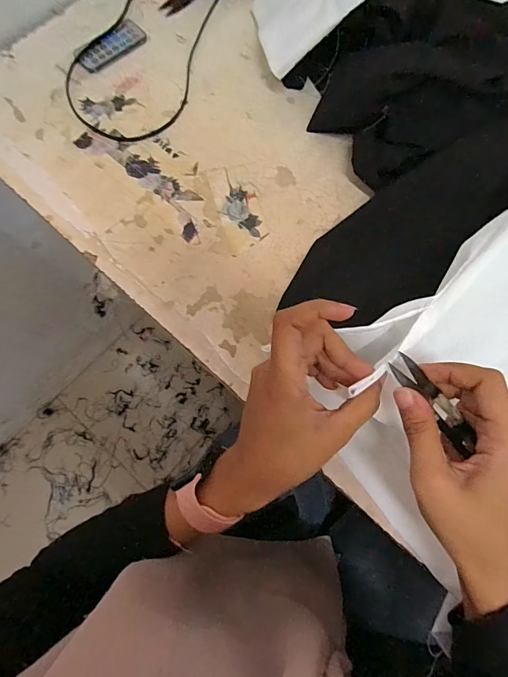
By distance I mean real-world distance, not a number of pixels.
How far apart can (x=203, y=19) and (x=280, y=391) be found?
488 mm

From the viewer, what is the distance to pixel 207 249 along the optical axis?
392mm

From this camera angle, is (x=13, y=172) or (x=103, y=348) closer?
(x=13, y=172)

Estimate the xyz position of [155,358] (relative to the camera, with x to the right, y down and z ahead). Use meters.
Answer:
(-0.284, 0.059, 1.116)

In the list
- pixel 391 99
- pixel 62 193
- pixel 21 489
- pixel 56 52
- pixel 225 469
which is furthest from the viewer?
pixel 21 489

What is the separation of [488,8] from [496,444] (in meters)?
0.399

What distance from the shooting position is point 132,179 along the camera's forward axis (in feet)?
1.356

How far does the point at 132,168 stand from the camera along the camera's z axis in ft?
1.367

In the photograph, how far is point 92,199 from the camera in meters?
0.406

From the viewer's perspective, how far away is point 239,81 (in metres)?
0.450

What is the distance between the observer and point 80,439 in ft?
3.476

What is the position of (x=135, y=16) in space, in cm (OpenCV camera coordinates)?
(-14.1, -38.4, 46.2)

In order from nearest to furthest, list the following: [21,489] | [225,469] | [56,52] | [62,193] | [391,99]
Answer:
[225,469] < [391,99] < [62,193] < [56,52] < [21,489]

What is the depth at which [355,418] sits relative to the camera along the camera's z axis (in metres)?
0.254

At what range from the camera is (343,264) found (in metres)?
0.373

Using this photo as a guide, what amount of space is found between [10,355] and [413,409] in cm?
88.1

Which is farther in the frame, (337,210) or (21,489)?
(21,489)

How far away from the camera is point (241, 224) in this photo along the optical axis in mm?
399

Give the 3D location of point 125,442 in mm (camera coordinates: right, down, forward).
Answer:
(-350, 285, 1064)

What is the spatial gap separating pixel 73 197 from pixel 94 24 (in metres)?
0.226

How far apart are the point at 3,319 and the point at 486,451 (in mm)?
834

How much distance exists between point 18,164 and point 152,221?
0.522 feet

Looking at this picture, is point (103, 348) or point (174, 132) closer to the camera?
point (174, 132)
